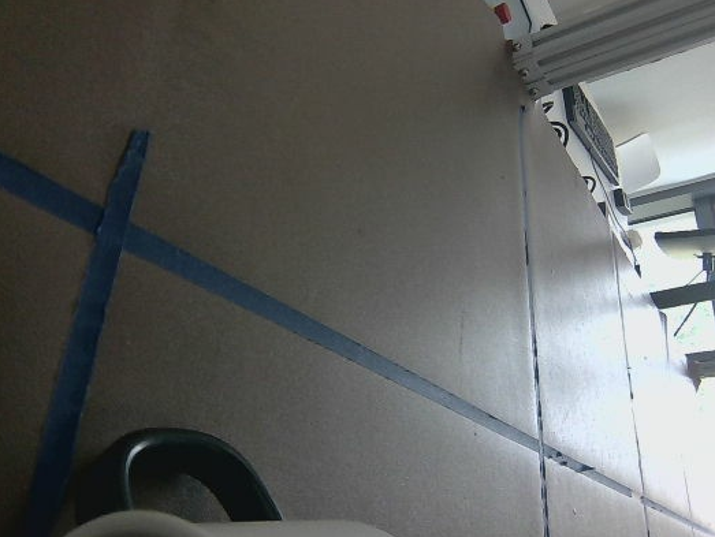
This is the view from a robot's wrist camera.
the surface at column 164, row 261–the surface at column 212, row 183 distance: 42mm
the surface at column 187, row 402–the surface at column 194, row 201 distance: 73mm
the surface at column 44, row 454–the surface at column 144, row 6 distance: 159mm
